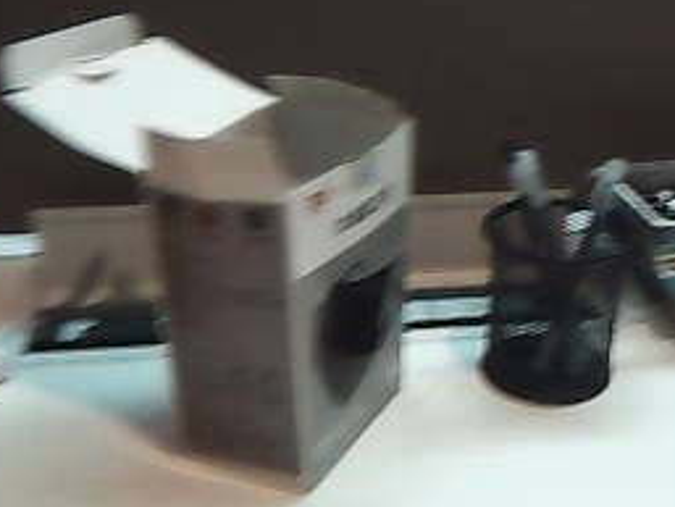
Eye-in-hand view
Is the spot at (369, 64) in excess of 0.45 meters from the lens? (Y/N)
Y
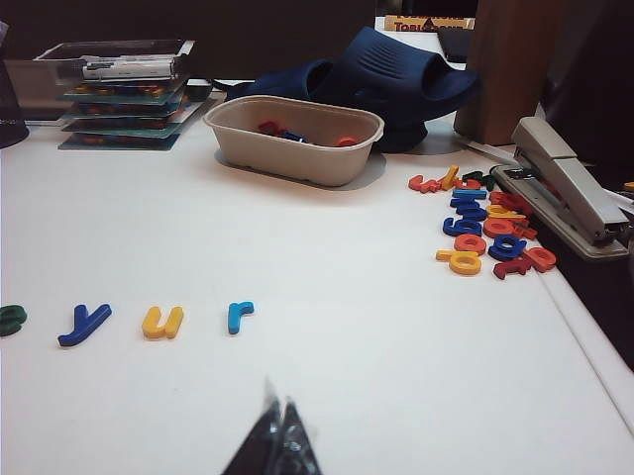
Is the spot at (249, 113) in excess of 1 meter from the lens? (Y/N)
N
